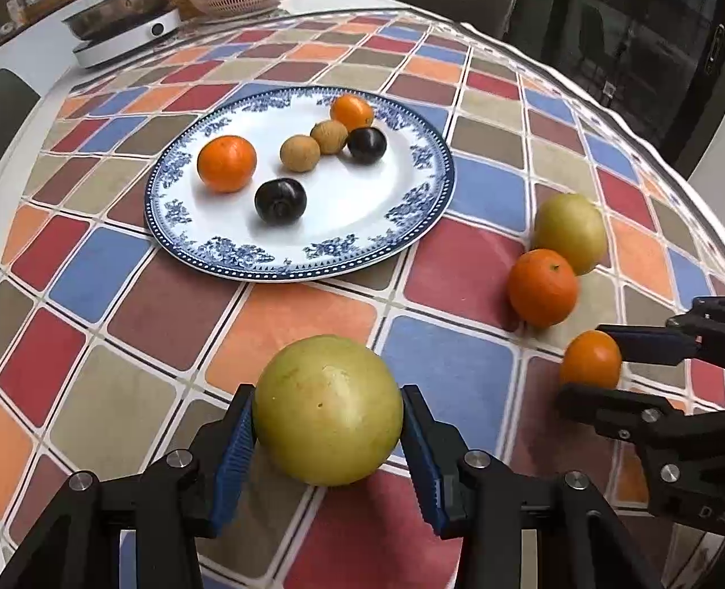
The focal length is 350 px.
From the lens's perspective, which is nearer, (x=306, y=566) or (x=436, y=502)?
(x=436, y=502)

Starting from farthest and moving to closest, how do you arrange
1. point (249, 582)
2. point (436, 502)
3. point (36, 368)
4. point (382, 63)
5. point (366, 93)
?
point (382, 63), point (366, 93), point (36, 368), point (249, 582), point (436, 502)

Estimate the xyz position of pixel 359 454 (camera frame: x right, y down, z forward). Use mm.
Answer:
(0, 43, 87)

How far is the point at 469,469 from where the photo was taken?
7.2cm

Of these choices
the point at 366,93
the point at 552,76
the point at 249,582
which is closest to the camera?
the point at 249,582

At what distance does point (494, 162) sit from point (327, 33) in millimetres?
383

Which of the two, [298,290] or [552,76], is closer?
[298,290]

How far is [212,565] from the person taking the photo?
0.348 feet

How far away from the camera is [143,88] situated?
1.129ft

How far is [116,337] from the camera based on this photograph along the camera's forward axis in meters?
0.160

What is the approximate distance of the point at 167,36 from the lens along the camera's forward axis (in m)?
0.497

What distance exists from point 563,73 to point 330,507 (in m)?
1.643

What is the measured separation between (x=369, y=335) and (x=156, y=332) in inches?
4.47

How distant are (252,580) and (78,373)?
0.146m

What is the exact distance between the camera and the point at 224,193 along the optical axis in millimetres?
214

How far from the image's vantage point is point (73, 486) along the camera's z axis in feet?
0.167

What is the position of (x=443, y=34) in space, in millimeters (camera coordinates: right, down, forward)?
(153, -449, 472)

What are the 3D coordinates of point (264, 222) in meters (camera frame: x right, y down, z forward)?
(-0.059, -0.044, 0.202)

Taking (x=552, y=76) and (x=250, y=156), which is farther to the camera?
(x=552, y=76)

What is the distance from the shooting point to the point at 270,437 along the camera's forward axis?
8.9 cm

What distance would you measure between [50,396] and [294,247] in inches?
6.82

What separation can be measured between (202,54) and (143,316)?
46.3 cm

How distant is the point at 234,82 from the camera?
32.7cm
